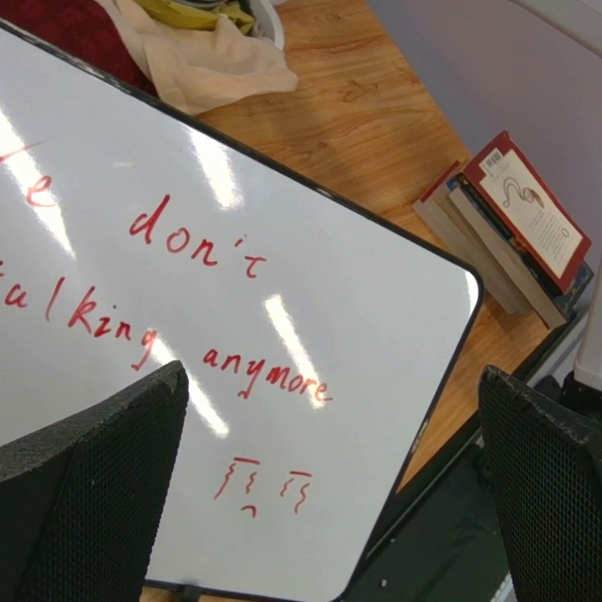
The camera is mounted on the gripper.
Operator: Along the gripper's pointing direction, how far is the fingertip plane from the whiteboard at pixel [313, 333]?
A. 4 inches B. 3 inches C. 6 inches D. 9 inches
Robot: C
Operator: Do we move right or left to line up with the whiteboard at pixel [313, 333]?
A. left B. right
Robot: A
